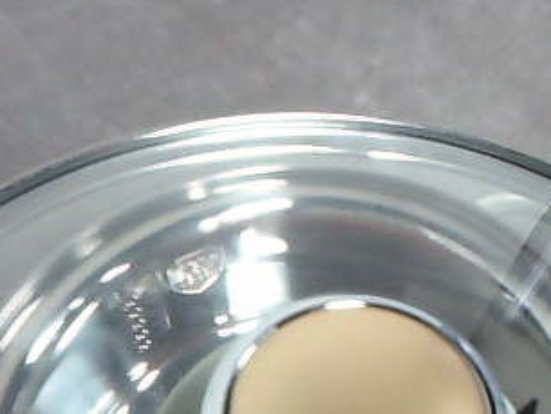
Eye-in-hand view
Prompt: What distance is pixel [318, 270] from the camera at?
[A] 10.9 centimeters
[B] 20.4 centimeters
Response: [B]

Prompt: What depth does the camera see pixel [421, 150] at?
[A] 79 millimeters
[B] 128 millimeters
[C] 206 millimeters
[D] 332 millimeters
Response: [C]

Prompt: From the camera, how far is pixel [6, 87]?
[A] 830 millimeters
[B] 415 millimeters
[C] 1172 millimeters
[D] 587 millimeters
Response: [D]

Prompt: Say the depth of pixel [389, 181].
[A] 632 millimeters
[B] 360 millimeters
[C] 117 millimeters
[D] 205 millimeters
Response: [D]

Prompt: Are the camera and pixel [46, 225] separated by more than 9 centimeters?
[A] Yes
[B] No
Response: [A]

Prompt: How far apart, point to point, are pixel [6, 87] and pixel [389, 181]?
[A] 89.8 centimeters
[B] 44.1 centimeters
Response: [B]

